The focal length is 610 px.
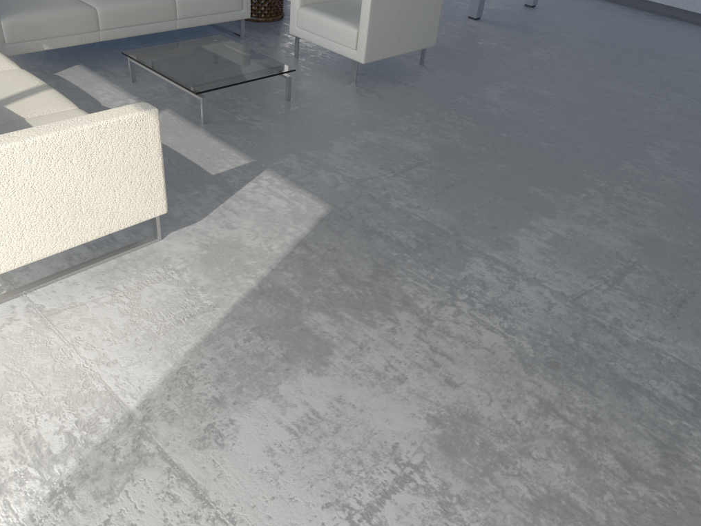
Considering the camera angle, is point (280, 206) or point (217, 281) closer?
point (217, 281)

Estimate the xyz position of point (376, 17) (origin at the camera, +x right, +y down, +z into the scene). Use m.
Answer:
(0.17, -1.59, 3.96)

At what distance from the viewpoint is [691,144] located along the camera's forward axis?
394 centimetres

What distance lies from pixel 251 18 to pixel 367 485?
4443 mm

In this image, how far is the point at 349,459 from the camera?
1.77 m

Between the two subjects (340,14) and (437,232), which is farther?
(340,14)

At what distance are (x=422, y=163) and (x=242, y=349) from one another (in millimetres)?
1699

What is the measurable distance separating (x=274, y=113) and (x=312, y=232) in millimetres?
1283

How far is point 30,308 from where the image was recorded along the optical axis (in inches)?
84.0

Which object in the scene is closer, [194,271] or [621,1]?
[194,271]

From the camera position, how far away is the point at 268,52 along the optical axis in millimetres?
4577

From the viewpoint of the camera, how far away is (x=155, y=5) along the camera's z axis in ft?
13.4

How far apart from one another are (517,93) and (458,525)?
3476mm

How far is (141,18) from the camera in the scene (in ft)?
13.3

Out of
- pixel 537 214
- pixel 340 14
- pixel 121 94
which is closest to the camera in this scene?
pixel 537 214

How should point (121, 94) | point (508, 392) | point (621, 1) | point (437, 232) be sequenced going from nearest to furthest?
point (508, 392), point (437, 232), point (121, 94), point (621, 1)

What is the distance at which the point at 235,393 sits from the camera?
6.29ft

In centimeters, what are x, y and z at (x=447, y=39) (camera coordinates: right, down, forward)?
(84, -194, 531)

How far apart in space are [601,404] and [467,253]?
34.7 inches

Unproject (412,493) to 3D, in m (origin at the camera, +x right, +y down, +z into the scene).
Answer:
(0.17, 0.64, 1.70)

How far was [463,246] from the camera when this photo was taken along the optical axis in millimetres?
2719

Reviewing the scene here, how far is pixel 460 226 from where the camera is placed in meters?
2.86

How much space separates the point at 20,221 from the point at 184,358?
0.69 meters
